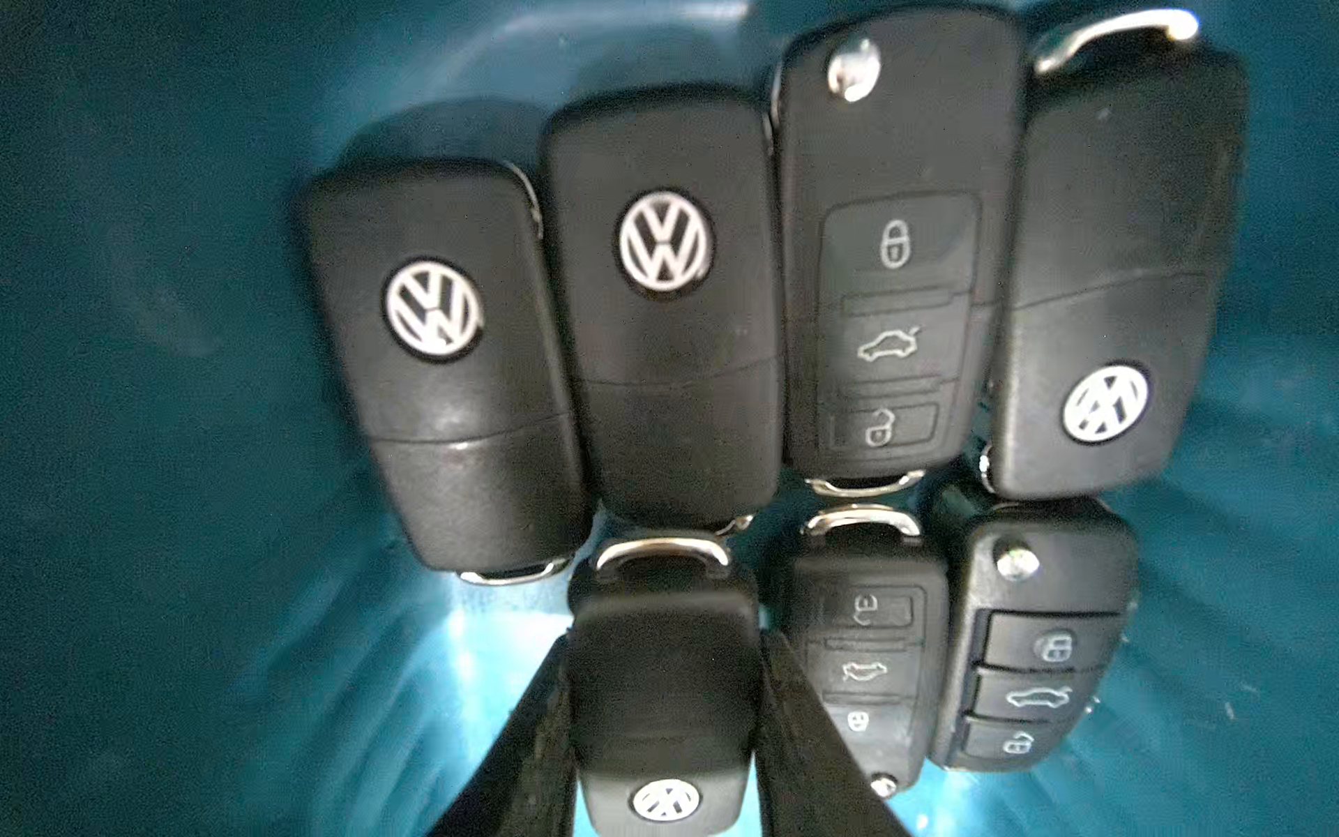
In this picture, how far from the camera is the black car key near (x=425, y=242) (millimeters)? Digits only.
62
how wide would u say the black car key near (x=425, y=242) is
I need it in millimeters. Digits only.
31
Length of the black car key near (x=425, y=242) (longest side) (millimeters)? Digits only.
59
